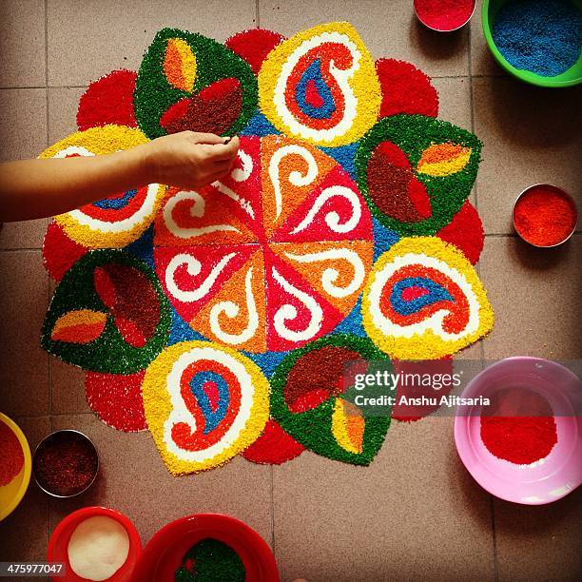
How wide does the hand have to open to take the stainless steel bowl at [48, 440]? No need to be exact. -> 9 cm.
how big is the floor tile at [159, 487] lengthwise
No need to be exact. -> 31 cm.
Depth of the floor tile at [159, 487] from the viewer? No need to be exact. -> 128 cm.
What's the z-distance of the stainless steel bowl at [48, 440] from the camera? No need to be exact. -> 127 cm.
